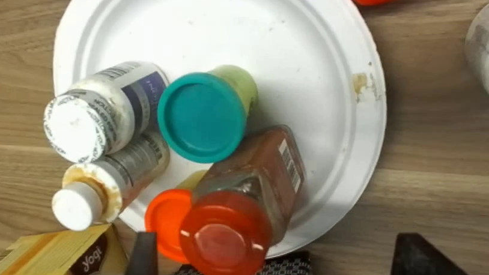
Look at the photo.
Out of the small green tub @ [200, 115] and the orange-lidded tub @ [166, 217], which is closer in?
The small green tub.

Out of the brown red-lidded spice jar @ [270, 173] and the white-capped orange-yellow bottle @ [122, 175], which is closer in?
The brown red-lidded spice jar.

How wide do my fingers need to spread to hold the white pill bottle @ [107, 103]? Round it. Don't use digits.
Four centimetres.

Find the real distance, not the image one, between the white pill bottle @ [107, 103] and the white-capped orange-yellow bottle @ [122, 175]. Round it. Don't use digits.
Five centimetres.

